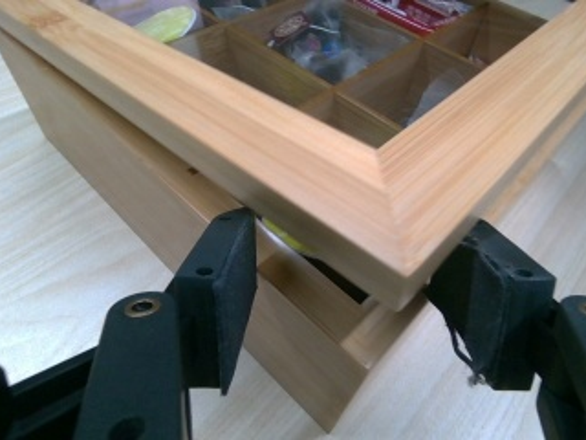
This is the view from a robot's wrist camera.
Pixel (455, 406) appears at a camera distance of 15.8 cm.
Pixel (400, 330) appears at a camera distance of 8.4 cm.
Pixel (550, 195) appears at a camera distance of 23.5 cm.
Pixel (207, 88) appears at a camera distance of 10.8 cm.
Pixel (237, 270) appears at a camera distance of 8.0 cm.
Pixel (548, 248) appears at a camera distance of 21.0 cm.
